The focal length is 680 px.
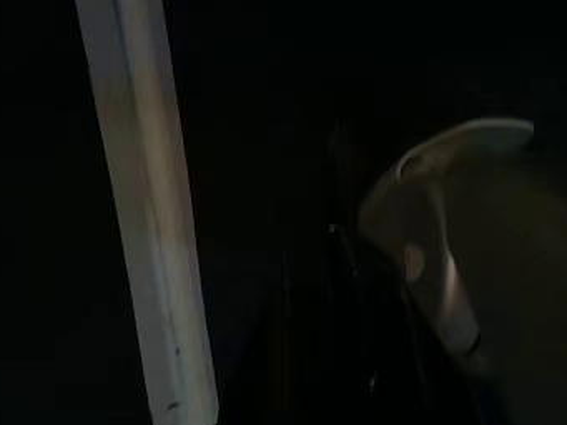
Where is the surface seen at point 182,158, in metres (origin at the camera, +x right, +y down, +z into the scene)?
(-0.087, -0.047, 0.570)

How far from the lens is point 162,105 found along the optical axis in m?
0.561

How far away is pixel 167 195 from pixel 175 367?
0.154 metres

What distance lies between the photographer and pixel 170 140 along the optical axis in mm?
567

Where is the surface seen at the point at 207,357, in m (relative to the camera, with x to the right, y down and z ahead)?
(-0.068, 0.127, 0.599)

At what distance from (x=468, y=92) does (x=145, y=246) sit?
30.8 cm

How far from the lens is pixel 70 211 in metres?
0.573

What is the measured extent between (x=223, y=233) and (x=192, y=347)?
0.349 feet

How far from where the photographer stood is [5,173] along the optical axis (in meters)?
0.565

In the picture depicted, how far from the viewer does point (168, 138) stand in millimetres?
566

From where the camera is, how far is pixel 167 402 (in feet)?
1.979

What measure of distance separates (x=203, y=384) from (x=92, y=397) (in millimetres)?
99

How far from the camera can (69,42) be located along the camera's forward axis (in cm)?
54.9

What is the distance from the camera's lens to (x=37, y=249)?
57.7cm

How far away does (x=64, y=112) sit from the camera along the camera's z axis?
0.559 meters

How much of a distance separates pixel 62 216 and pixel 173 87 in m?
0.147

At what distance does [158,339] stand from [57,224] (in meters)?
0.133

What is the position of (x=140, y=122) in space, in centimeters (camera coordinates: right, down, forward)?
(-12.1, -7.8, 56.3)
